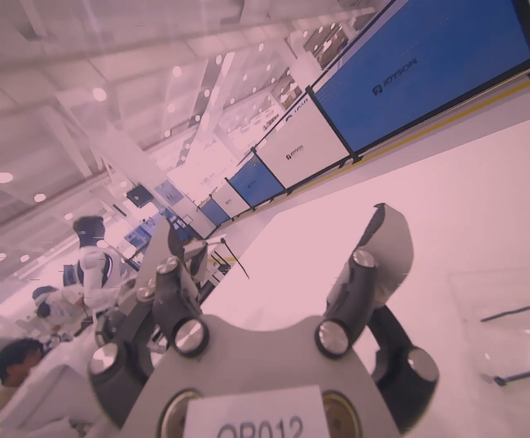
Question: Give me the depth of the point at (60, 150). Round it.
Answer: about 13 feet

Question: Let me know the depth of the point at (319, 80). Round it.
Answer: about 7 feet

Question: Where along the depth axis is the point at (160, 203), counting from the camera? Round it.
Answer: about 15 feet

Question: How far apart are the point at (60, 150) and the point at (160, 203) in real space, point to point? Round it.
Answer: about 7 feet

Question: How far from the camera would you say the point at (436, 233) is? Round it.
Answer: about 1 foot

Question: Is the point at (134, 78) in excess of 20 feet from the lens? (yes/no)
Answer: no

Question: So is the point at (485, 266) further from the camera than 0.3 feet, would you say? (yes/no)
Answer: yes

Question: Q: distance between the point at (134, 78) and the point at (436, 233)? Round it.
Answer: about 19 feet

